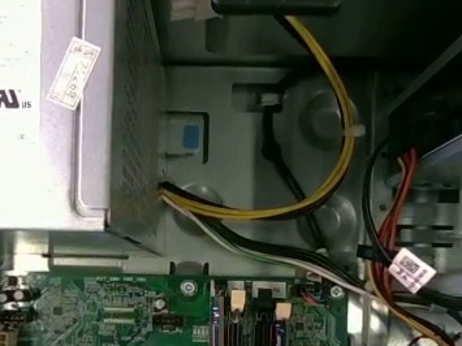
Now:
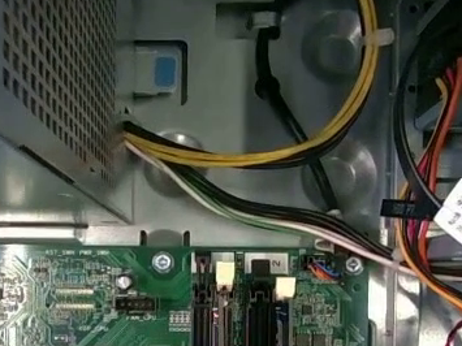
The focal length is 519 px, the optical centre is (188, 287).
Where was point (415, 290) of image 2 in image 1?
[384, 312]
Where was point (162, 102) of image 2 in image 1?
[187, 160]
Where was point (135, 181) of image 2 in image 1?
[166, 222]
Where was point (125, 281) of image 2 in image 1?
[161, 303]
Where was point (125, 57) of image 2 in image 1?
[161, 127]
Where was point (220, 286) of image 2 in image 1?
[234, 309]
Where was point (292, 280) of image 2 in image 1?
[288, 304]
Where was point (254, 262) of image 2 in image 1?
[260, 290]
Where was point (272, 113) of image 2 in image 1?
[275, 171]
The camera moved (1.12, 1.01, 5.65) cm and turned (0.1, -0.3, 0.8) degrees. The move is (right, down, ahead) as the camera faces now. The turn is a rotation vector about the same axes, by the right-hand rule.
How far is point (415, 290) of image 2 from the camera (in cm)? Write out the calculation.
In image 1: (384, 312)
Lens distortion: small
With the camera's turn undone = (384, 312) rotated by (-0.1, 0.3, -0.8) degrees = (387, 310)
Parallax in x = 387 - 415 = -28 px
Pixels from centre = 387 - 188 = 199 px
Depth = (focal length × move right - pixels from centre × move ahead) / parallax = (519 × 1.12 - 199 × 5.65) / (-28) = (581.28 - 1124.35) / (-28) = -543.07 / (-28) = 19.4 cm
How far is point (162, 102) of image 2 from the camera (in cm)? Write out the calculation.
In image 1: (187, 160)
Lens distortion: small
With the camera's turn undone = (187, 160) rotated by (-0.1, 0.3, -0.8) degrees = (188, 161)
Parallax in y = 161 - 102 = 59 px
Pixels from centre = 161 - 287 = -126 px
Depth = (focal length × move down - pixels from centre × move ahead) / parallax = (519 × 1.01 - (-126) × 5.65) / 59 = (524.19 - (-711.9)) / 59 = 1236.09 / 59 = 21.0 cm
